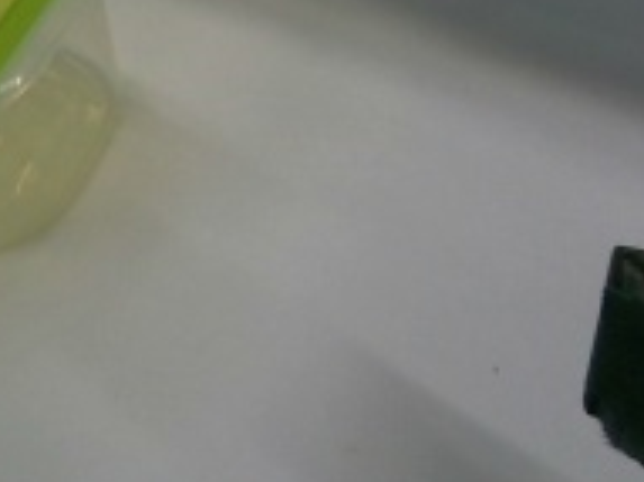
Depth to the surface at x=11, y=305, please.
a. 166mm b. 95mm c. 55mm
a
Who's farther from the camera here, the surface at x=399, y=35 or the surface at x=298, y=315?
a. the surface at x=399, y=35 b. the surface at x=298, y=315
a
What's the z-distance of the surface at x=527, y=69 from the camera?
a. 387mm b. 184mm
b
